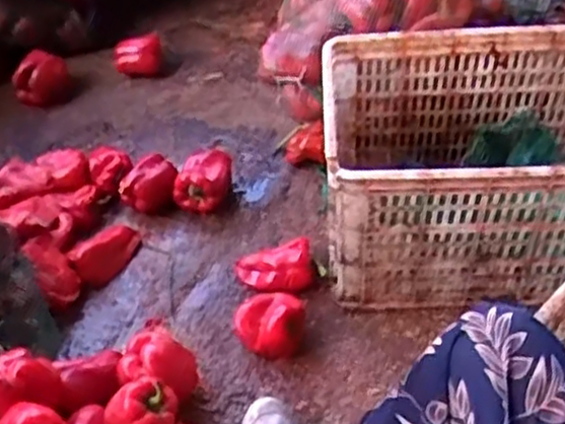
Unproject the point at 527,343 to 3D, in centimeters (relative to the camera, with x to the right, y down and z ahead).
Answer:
(20.6, 11.0, 61.0)

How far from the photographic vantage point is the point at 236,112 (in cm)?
165.6

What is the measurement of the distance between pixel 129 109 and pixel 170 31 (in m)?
0.323

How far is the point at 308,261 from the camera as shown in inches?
48.57

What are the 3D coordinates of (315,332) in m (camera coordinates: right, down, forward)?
(0.055, 0.197, 1.187)

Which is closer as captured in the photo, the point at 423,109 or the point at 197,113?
the point at 423,109

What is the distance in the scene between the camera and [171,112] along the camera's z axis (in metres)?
1.667

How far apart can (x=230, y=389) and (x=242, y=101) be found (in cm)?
78.1

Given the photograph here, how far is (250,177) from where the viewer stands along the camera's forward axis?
1.486 m

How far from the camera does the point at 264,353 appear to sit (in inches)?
45.68

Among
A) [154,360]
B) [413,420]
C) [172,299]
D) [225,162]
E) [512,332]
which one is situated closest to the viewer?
[512,332]

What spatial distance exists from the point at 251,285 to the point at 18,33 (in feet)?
3.093

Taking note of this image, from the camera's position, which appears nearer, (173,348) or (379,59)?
(173,348)

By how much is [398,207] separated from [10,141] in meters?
0.992

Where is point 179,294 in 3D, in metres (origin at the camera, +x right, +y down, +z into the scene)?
(-0.178, 0.143, 1.251)

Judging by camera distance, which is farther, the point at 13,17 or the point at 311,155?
the point at 13,17

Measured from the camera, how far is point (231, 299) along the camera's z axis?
1.250 m

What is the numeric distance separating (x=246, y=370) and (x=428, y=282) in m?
0.327

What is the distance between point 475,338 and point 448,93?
0.782 meters

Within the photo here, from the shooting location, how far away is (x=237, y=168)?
1.508 metres

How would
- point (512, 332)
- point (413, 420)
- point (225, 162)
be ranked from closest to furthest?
point (512, 332), point (413, 420), point (225, 162)

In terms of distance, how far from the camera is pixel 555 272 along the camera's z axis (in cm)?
115.9

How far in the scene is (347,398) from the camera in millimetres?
1065
